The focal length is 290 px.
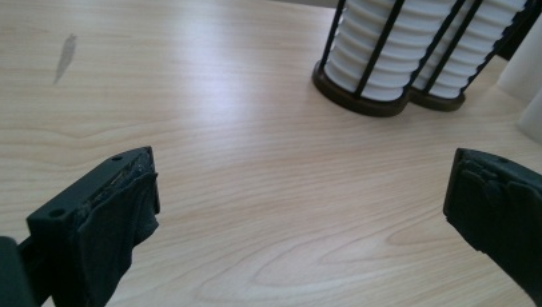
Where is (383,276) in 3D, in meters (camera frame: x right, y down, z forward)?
(0.063, 0.069, 0.160)

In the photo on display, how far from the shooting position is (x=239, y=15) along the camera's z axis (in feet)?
1.414

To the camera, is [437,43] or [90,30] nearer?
[437,43]

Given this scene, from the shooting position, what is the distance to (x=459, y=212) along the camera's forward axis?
8.4 centimetres

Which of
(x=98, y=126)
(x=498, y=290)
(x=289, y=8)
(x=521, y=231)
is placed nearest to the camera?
(x=521, y=231)

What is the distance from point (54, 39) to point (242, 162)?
22.8 centimetres

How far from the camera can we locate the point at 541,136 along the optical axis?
1.073 ft

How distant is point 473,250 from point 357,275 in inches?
3.58

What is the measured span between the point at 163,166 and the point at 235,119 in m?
0.075

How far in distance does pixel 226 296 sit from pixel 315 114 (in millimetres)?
182

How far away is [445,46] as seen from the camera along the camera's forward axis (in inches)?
11.67

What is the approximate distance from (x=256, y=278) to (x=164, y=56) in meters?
0.238

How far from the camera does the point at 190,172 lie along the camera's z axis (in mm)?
187

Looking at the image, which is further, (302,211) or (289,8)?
(289,8)

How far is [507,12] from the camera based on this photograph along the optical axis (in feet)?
0.887

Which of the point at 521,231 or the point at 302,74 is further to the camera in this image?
the point at 302,74

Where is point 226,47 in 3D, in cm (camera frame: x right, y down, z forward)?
(-5.2, -12.4, 33.7)

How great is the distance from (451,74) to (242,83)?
0.740 ft

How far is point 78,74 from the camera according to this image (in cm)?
23.9

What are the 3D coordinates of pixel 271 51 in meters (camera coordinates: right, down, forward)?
(0.001, -0.126, 0.356)

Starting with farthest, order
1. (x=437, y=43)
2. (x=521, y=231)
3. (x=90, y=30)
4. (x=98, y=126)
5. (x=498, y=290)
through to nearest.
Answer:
(x=90, y=30)
(x=437, y=43)
(x=98, y=126)
(x=498, y=290)
(x=521, y=231)

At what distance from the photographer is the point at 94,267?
0.062 meters

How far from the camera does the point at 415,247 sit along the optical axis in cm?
18.0
